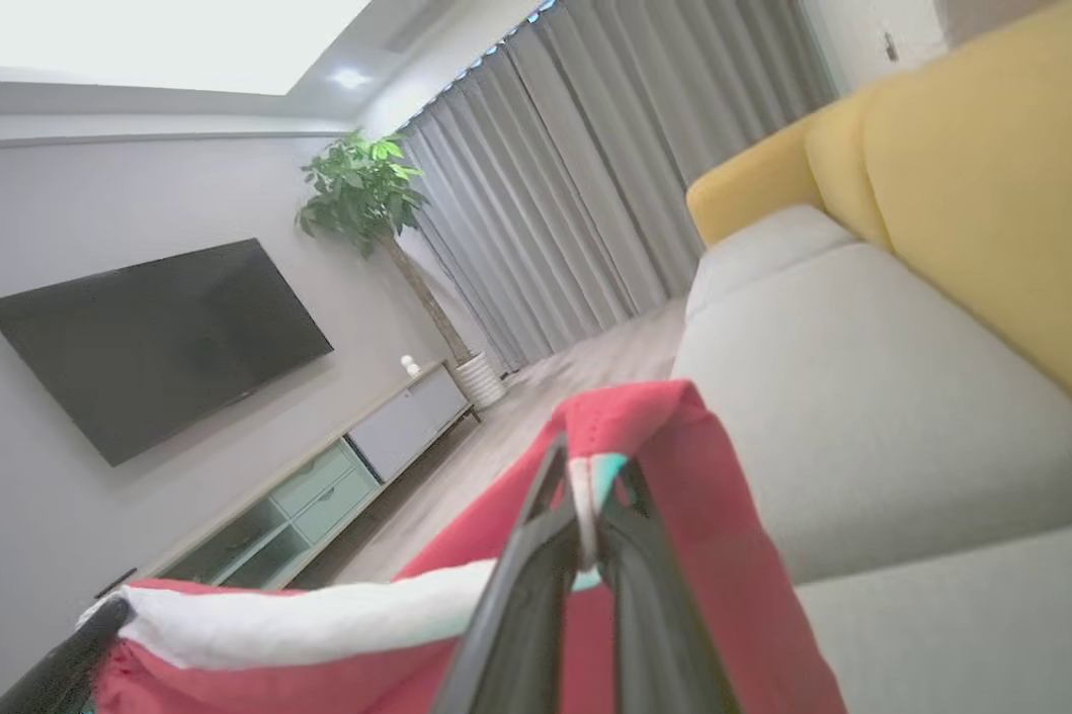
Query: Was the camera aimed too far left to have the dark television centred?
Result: no
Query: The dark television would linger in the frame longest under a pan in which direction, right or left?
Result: left
